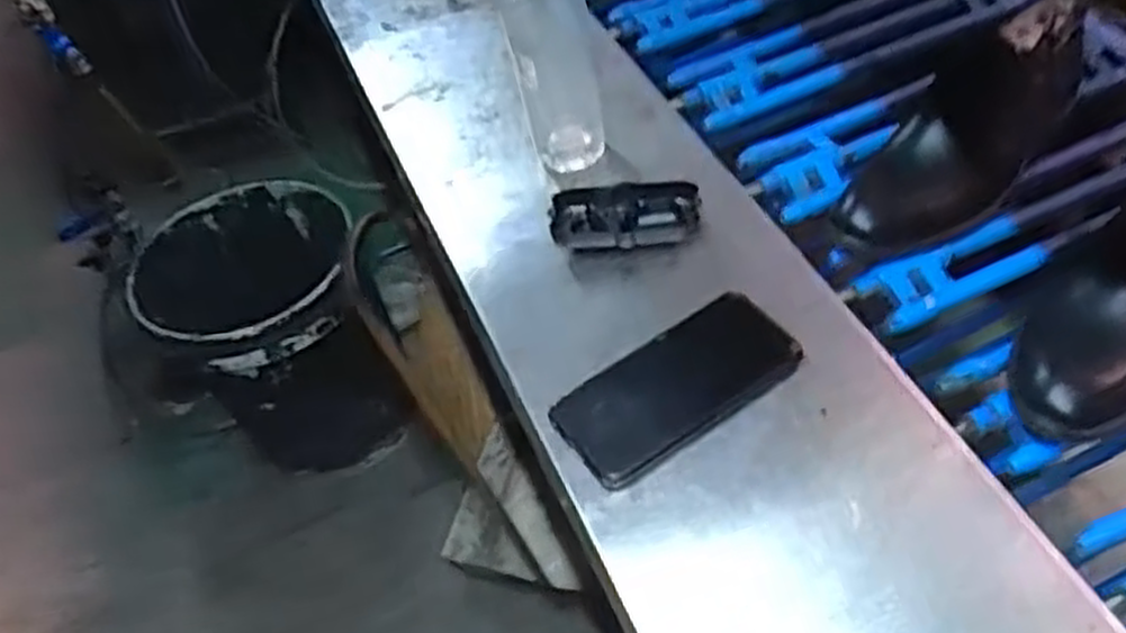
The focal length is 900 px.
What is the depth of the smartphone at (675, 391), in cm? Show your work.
Edge pixels: (577, 454), (774, 320)
Physical span parallel to the image plane ~ 15.7 cm
Span in the image = sqrt((774 - 577)**2 + (454 - 320)**2) = 238 px
Depth = focal length * physical span / span in the image = 900 * 15.7 / 238 = 59.4 cm
